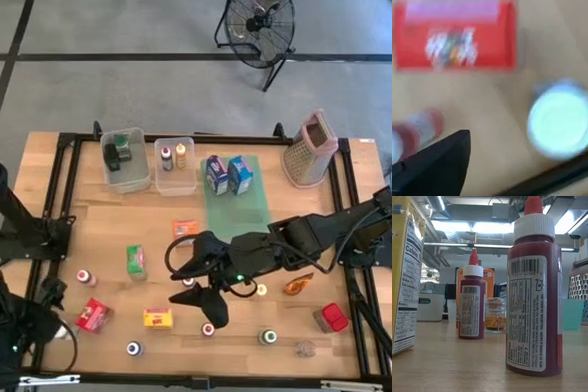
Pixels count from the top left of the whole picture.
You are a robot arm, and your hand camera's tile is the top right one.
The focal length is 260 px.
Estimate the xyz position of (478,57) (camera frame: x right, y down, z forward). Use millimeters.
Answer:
(-6, -23, 149)

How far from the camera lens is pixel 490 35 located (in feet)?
0.48

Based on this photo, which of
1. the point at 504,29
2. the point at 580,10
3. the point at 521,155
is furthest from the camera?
the point at 521,155

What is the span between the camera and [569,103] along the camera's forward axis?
0.16m

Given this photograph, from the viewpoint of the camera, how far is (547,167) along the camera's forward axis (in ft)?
0.91

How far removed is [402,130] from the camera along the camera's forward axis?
0.22 meters

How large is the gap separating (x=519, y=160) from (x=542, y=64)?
4.22 inches

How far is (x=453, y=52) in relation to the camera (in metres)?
0.15

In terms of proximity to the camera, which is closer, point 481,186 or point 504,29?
point 504,29

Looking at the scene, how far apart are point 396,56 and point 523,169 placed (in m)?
0.18

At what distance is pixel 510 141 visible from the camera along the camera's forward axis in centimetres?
28.0

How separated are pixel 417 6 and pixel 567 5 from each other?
6.38 inches

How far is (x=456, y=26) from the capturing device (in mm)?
149

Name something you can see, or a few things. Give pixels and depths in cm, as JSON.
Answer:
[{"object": "white-capped jar", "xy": [562, 119], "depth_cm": 15.8}]

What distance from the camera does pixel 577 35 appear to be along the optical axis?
0.835ft

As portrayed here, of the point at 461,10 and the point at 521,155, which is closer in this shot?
the point at 461,10

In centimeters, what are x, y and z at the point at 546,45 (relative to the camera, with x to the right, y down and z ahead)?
(5.9, -5.5, 26.1)

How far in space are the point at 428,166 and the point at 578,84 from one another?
0.22m
